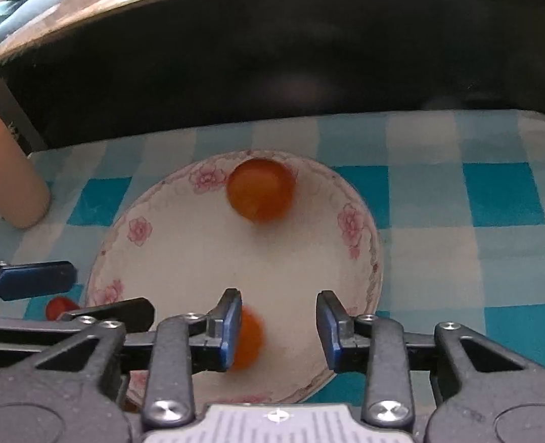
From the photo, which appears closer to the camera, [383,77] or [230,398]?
[230,398]

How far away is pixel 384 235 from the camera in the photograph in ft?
0.779

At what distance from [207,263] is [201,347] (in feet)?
0.505

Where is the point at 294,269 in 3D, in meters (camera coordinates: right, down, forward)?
(0.014, 0.029, 0.229)

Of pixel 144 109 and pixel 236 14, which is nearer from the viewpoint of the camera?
pixel 236 14

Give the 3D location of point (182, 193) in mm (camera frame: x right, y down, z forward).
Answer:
(-66, -20, 271)

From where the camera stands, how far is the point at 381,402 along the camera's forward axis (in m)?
0.061

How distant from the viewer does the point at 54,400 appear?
0.175 ft

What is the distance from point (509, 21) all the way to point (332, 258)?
21.0 cm

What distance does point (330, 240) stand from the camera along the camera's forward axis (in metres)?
0.229

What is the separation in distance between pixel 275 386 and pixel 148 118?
274 mm

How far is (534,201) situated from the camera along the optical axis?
0.713 feet

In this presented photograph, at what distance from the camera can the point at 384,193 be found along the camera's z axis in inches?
10.08

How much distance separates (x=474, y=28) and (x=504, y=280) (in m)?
0.173

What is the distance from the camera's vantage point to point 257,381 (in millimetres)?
188

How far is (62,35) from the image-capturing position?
0.847 feet

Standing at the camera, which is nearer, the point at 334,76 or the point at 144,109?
the point at 334,76

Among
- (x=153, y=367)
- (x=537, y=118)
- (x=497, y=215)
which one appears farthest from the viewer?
(x=537, y=118)

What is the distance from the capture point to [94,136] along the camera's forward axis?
1.239 ft

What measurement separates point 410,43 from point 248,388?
0.249 meters

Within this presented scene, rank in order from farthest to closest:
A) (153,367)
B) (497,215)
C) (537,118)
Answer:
(537,118) → (497,215) → (153,367)

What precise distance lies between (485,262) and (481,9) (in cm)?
17.1

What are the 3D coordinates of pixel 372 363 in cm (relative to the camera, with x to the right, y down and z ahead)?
(2.2, 3.1, 7.6)
